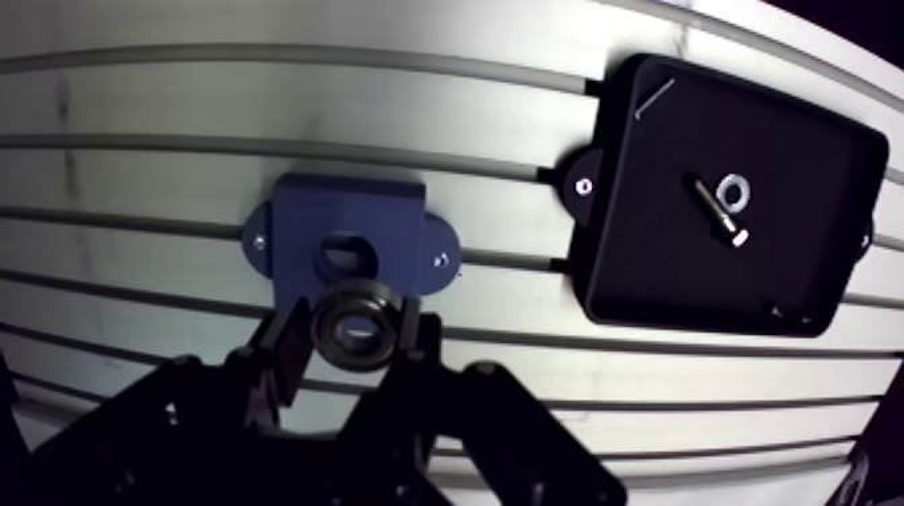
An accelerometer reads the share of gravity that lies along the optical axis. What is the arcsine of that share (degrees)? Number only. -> 66
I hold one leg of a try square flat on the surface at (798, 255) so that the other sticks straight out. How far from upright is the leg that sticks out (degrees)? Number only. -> 0
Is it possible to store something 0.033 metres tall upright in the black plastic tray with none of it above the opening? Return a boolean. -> False
